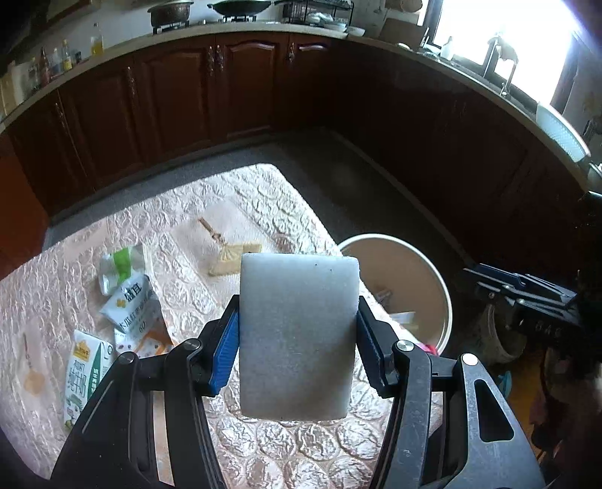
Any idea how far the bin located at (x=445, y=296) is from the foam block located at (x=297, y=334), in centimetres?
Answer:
Around 40.3 centimetres, point to point.
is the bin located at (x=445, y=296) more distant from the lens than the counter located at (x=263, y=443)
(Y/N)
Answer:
Y
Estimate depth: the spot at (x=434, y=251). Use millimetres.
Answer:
About 1047 millimetres from the camera.
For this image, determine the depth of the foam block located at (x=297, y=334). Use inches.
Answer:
Roughly 3.7 inches.
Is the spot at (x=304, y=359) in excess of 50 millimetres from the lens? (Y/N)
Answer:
Y
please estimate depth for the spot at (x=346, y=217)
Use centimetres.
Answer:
The depth is 111.6 centimetres.
